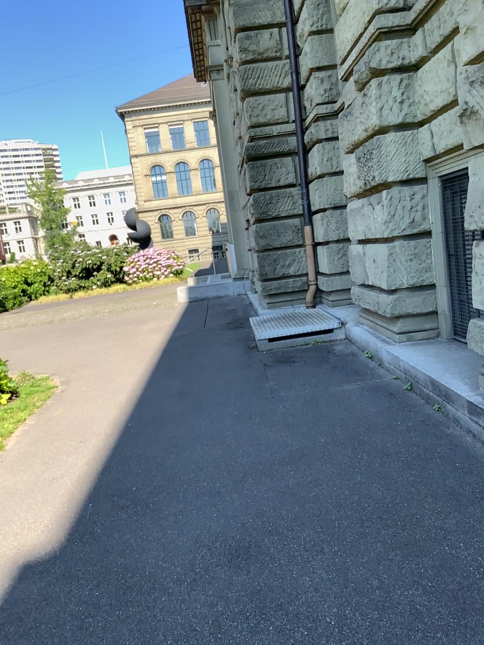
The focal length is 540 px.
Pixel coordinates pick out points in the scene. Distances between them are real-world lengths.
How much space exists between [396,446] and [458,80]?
236 cm

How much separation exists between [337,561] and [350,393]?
8.06ft

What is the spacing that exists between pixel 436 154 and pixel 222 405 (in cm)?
289

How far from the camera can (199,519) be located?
296 cm

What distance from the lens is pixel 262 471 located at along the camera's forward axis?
136 inches

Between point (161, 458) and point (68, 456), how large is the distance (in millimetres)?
836

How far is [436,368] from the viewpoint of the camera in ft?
14.5

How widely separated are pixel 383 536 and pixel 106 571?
4.39ft

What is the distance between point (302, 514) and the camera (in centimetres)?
287

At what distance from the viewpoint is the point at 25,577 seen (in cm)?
264

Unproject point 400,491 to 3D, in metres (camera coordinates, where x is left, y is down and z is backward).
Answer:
(-0.88, 0.97, -2.96)

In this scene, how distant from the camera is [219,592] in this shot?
2.33 m

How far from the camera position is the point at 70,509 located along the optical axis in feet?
10.7

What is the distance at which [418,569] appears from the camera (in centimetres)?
229

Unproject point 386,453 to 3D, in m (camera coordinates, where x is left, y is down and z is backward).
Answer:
(-0.93, 0.89, -3.46)

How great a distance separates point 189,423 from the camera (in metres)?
4.53

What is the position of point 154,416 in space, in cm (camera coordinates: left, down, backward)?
(78, 90, -484)

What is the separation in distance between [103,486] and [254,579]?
152 centimetres
